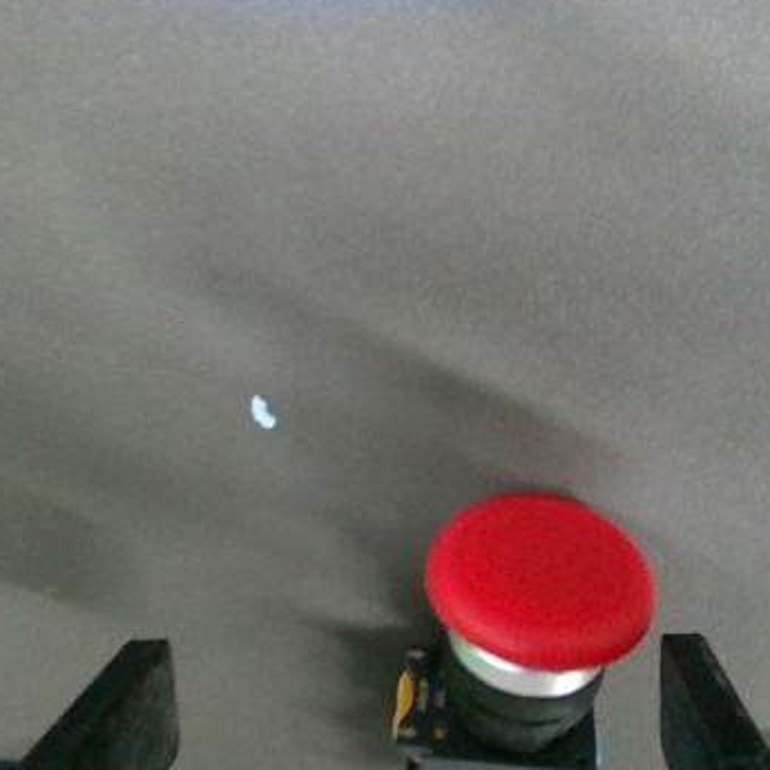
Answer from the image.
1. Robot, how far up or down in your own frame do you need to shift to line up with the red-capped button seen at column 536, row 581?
up 0.030 m
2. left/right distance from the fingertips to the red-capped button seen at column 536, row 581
right 0.020 m
